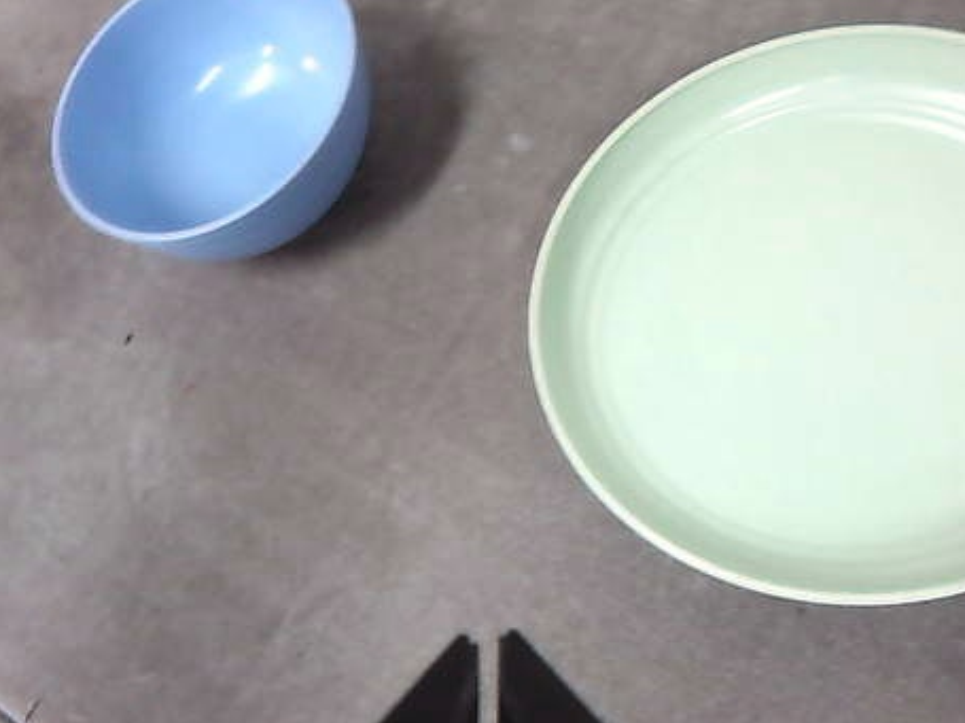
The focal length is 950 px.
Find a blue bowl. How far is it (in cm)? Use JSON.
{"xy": [208, 130], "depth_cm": 43.5}
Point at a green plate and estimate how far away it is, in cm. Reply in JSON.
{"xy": [836, 316], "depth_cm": 32.3}
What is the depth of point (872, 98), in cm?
33.9
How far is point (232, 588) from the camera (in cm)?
36.3
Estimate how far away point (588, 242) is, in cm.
35.0
